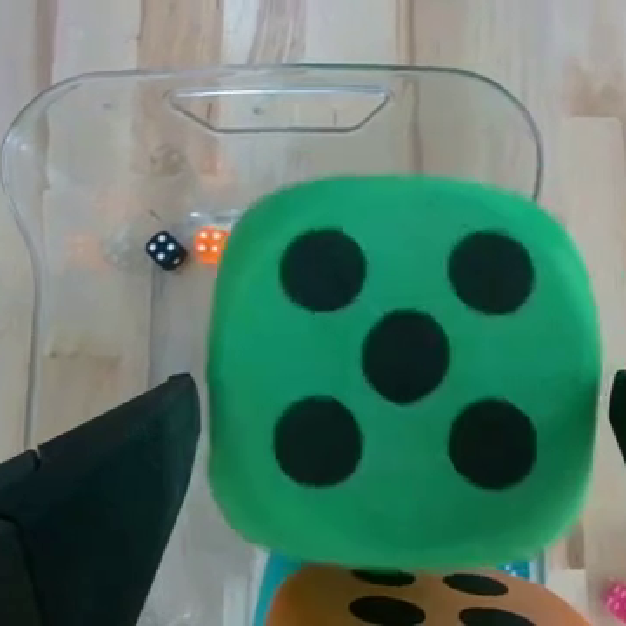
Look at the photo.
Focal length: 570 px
[request] Which is nearest the camera out of the top green die @ 402,345 and the orange die @ 209,233?
[reply] The top green die.
[request] I'm curious how wide the top green die @ 402,345 is.
[reply] 75 mm.
[request] Give me the direct distance from the top green die @ 402,345 to the orange die @ 209,233.
[reply] 195 mm.
